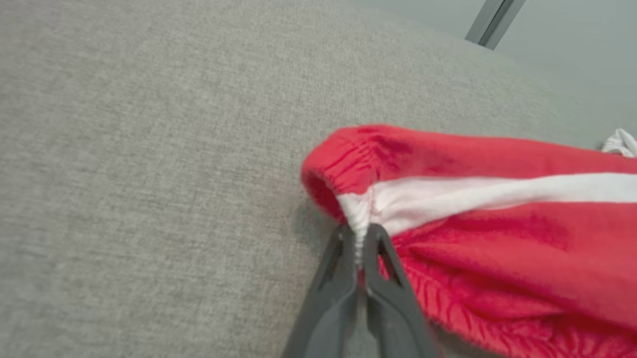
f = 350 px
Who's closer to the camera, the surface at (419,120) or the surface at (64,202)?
The surface at (64,202).
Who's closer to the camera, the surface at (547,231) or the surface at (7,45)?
The surface at (547,231).
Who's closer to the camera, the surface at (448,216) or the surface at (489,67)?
The surface at (448,216).
